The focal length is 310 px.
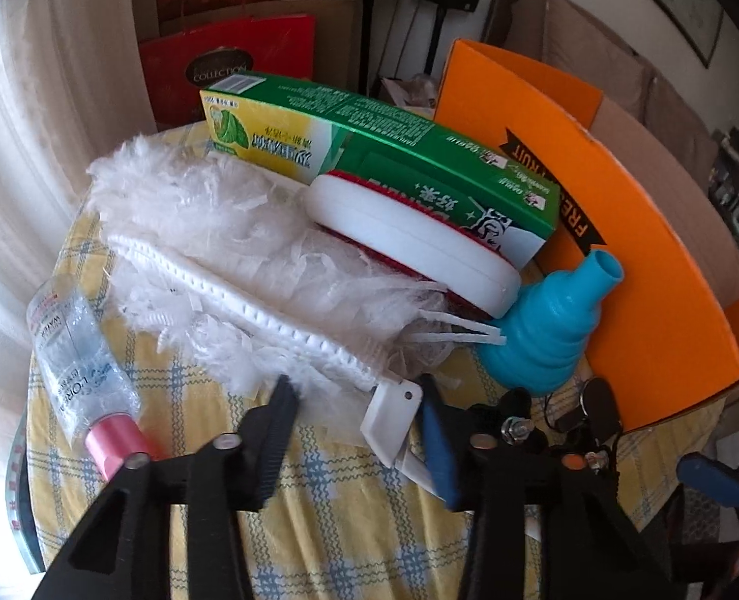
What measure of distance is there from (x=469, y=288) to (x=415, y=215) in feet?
0.106

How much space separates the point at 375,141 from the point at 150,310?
0.129 m

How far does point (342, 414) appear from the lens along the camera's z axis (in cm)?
10.6

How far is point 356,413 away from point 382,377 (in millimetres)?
21

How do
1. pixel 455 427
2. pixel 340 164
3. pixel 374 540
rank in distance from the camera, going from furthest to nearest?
pixel 340 164 > pixel 374 540 > pixel 455 427

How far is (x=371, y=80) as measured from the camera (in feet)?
1.908

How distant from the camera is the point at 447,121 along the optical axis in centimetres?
20.1

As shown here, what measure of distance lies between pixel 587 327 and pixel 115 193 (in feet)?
0.700

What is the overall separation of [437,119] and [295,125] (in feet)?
0.397

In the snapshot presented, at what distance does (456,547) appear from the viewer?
4.03 inches

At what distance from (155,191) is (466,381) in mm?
161

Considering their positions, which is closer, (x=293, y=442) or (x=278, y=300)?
(x=278, y=300)

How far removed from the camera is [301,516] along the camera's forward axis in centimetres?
10.5

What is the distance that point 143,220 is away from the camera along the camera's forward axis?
9.9 centimetres

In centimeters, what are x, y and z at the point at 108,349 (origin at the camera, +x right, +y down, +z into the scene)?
(-12.0, 2.2, 10.5)

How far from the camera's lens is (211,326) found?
0.351 ft

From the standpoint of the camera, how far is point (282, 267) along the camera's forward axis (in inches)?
3.96

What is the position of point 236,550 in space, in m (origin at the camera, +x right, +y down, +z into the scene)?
(-0.025, 0.049, 0.042)

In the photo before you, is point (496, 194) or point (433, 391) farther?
point (496, 194)

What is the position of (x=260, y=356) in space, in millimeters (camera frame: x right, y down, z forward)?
(-39, 20, 105)

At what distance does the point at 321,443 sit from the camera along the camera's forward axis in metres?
0.123

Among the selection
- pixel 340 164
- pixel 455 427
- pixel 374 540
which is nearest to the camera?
pixel 455 427

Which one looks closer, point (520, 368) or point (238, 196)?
point (238, 196)
